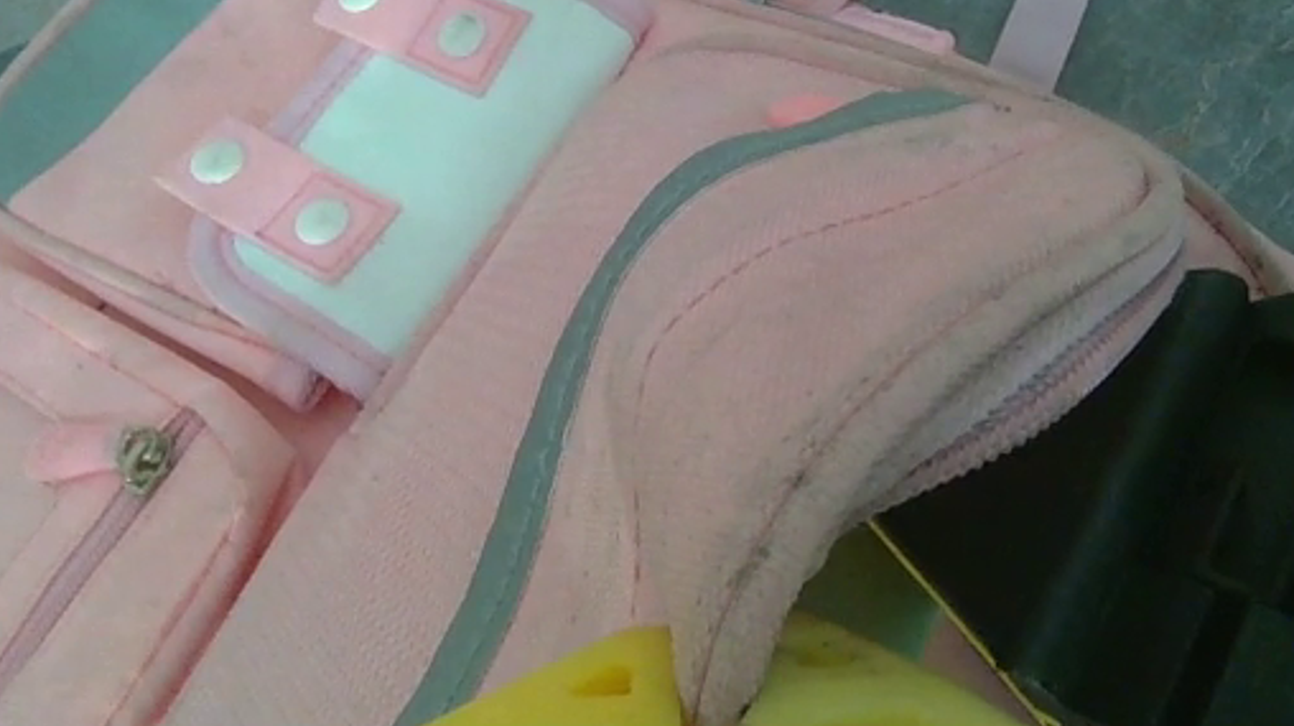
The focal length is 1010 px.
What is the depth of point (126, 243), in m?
0.24
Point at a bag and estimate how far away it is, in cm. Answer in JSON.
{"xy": [447, 284], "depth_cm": 23.0}
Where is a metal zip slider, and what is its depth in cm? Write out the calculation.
Position in the image: (146, 449)
Opposite edges: (146, 426), (146, 495)
Apparent span = 495 - 426 = 69 px
Real span: about 1.5 cm
Distance from the camera = focal length * real span / apparent span = 1010 * 1.5 / 69 = 22.0 cm
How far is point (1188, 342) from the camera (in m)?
0.12
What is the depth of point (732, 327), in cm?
9.6
